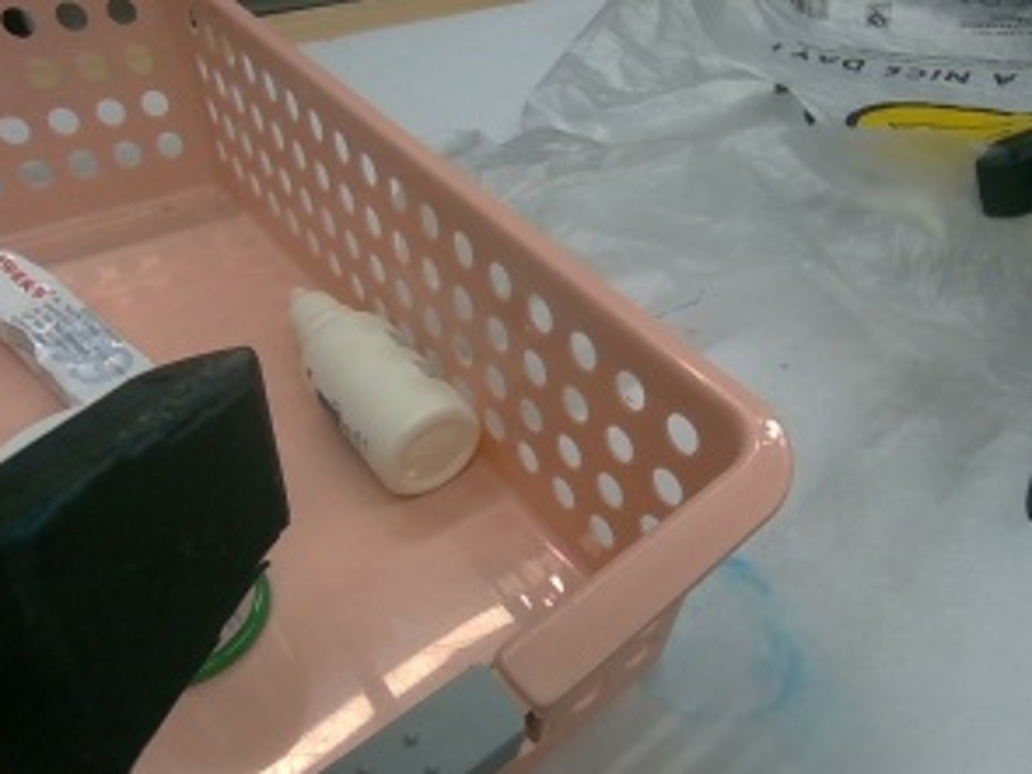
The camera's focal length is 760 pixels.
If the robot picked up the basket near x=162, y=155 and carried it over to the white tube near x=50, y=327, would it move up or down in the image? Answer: down
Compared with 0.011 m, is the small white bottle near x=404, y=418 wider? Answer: yep
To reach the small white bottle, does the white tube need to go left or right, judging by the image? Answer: right
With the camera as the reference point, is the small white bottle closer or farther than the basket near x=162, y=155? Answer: closer
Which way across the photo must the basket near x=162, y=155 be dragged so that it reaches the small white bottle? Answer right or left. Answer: right
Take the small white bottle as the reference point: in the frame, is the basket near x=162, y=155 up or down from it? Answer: up
